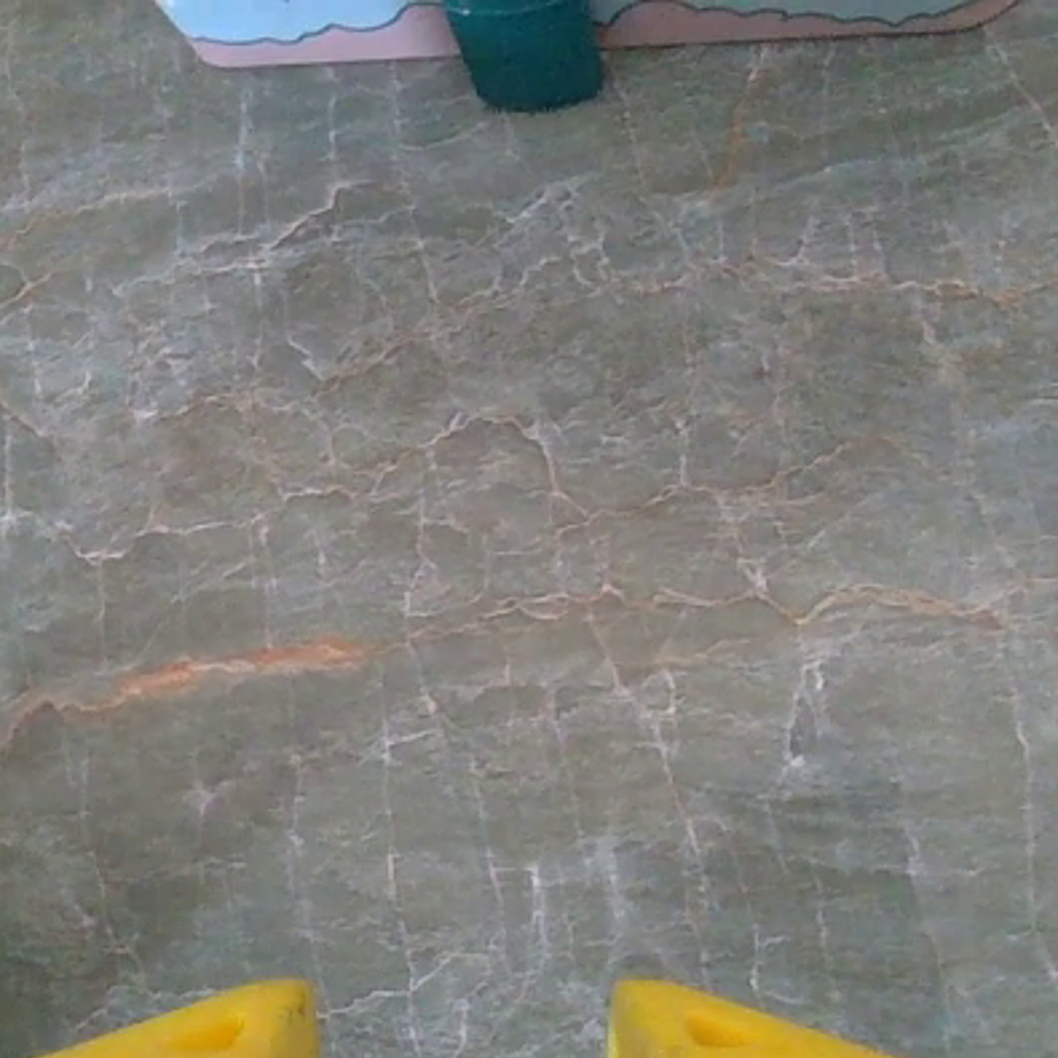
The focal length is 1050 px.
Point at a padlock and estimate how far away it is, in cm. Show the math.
Pixel: (523, 46)
Endpoints: (462, 56), (598, 56)
Size in pixels = 598 - 462 = 136 px
Physical size ≈ 2.5 cm
Depth = focal length · physical size / size in pixels = 1050 · 2.5 / 136 = 19.3 cm
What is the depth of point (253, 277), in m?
0.219
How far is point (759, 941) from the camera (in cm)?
17.0
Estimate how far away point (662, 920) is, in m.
0.175
